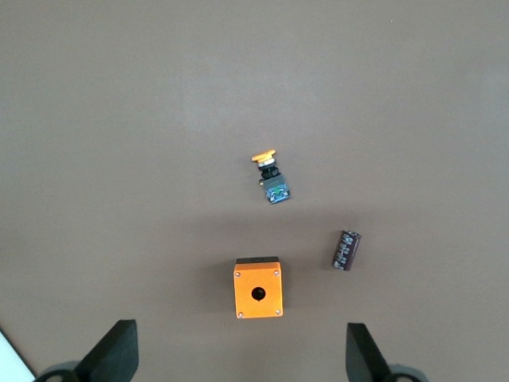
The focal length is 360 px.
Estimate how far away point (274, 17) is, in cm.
53.9
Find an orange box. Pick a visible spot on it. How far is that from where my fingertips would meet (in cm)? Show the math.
Where the fingertips would meet: pixel (245, 331), depth: about 16.4 cm
Orange box: pixel (257, 274), depth: about 54.0 cm
Forward = object depth - fingertip depth = 54.0 - 16.4 = 37.6 cm
Right of the fingertips: about -0.6 cm
Down from the fingertips: about 5.0 cm
Total distance = sqrt(forward^2 + right^2 + down^2) = sqrt(37.6^2 + (-0.6)^2 + 5.0^2) = 37.9 cm
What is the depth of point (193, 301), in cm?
60.8
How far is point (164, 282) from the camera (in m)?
0.601
